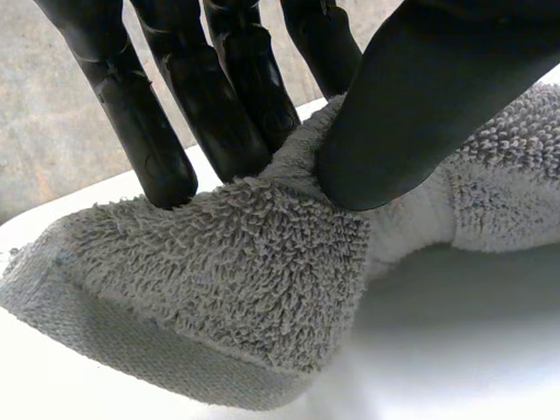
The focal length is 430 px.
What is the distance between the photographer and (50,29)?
62.7cm

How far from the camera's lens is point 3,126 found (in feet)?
2.157

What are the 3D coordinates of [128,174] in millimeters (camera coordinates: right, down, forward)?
(-248, -58, 713)

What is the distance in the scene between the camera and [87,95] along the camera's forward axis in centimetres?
67.2

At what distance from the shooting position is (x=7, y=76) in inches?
24.98

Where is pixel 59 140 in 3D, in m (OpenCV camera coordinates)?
(-0.349, -0.110, 0.686)

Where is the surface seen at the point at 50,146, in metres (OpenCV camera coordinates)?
(-0.362, -0.101, 0.685)

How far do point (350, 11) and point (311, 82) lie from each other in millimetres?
138

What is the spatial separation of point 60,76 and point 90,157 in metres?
0.131

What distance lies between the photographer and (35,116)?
2.180ft

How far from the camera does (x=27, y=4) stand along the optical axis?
609 mm

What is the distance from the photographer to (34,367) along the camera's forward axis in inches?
12.32

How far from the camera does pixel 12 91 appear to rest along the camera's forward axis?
643mm

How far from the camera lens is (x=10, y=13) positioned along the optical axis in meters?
0.607
